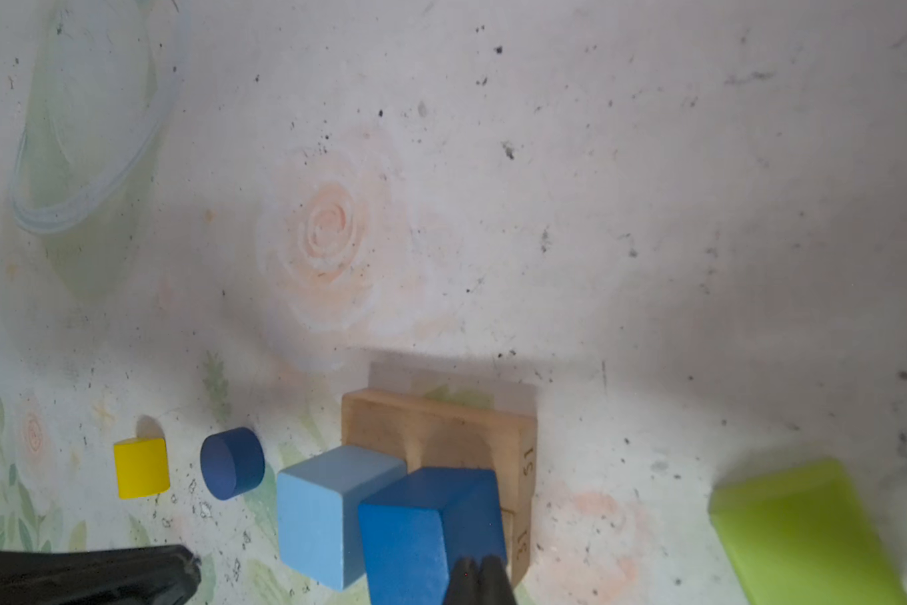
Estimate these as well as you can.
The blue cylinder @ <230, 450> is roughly 0.031 meters across.
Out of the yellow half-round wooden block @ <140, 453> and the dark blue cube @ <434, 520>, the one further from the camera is the yellow half-round wooden block.
